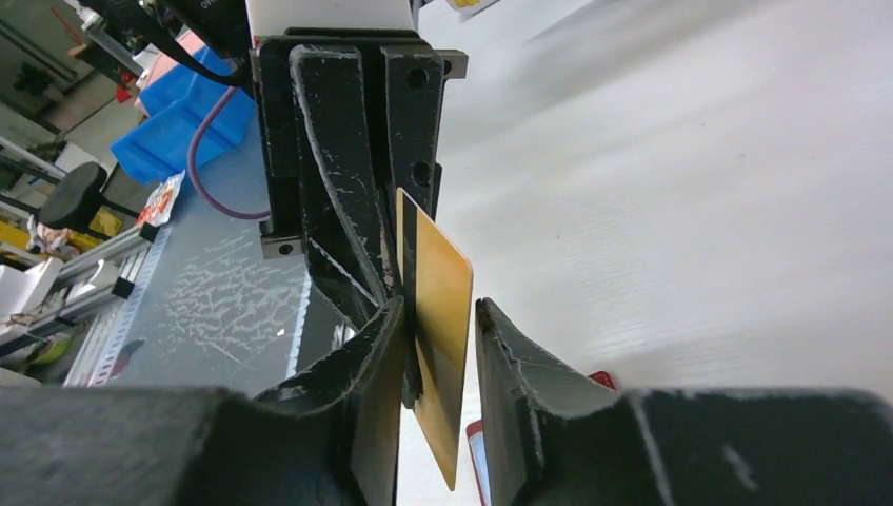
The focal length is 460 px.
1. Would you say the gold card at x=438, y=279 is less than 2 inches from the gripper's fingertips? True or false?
True.
